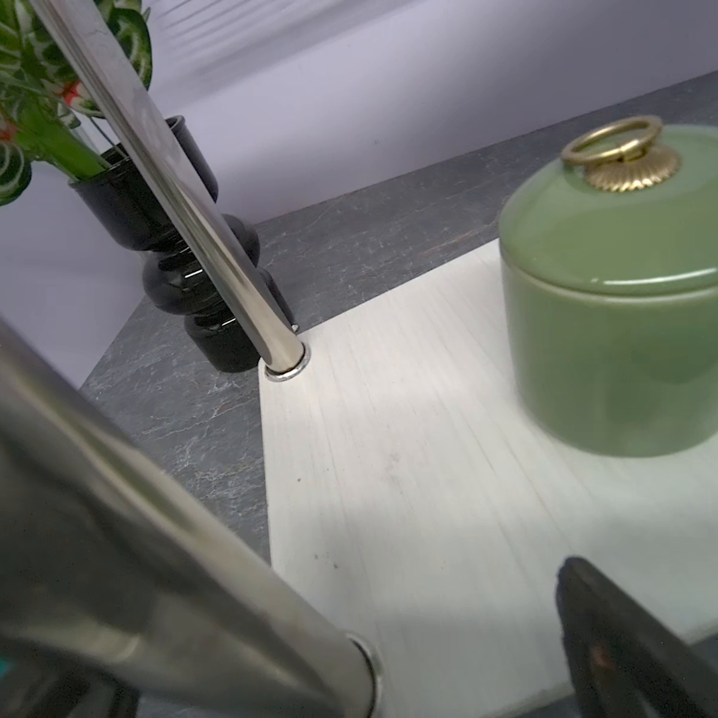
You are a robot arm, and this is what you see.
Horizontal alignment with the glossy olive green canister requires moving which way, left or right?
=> right
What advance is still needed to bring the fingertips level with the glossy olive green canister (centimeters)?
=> 3.3
